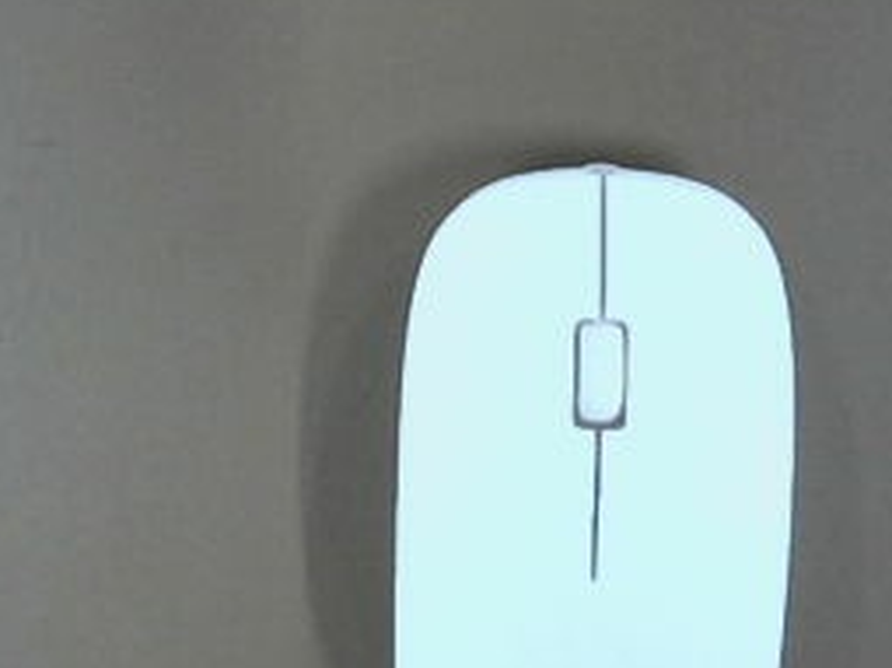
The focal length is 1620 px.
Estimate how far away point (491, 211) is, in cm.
23.2
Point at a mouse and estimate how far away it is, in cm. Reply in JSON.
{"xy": [596, 375], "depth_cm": 23.1}
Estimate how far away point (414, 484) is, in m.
0.233
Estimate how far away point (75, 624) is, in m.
0.264
